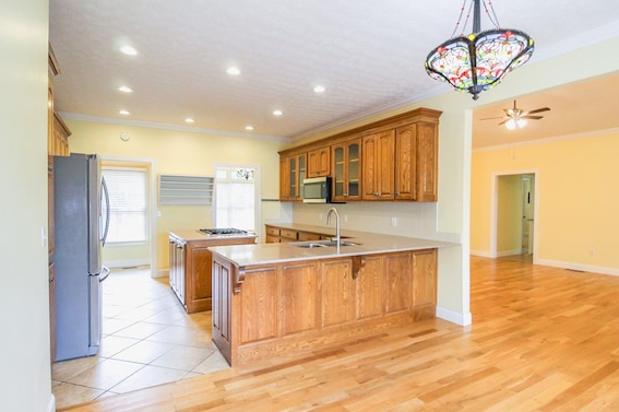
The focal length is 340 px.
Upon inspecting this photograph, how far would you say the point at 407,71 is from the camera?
138 inches

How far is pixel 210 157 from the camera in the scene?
6.23 meters

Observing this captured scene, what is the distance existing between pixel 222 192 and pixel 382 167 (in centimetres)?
335

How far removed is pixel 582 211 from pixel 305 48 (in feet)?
21.6

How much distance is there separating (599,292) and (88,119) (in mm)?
8089

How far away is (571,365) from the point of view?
9.06 feet

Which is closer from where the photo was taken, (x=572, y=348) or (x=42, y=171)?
(x=42, y=171)

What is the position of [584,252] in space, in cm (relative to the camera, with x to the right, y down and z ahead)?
(526, 90, 661)

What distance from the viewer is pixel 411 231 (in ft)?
14.5

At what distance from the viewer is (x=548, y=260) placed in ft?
23.3

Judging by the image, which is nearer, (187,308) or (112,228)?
(187,308)

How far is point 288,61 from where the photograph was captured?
325cm

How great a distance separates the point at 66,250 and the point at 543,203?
822 cm

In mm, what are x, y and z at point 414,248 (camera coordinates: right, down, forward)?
(1090, 446, 3570)

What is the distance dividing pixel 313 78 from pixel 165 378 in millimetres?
3114

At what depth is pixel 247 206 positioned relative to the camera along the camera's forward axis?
263 inches

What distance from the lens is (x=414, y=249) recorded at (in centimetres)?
363

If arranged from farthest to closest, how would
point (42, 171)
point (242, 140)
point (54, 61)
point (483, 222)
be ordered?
point (483, 222) → point (242, 140) → point (54, 61) → point (42, 171)

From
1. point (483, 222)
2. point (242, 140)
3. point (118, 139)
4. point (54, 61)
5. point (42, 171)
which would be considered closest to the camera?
point (42, 171)

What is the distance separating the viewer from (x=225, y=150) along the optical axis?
6.38m

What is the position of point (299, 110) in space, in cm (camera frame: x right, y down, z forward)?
(-15, -138, 499)

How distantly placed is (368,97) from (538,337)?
10.6ft

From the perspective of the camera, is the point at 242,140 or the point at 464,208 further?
the point at 242,140
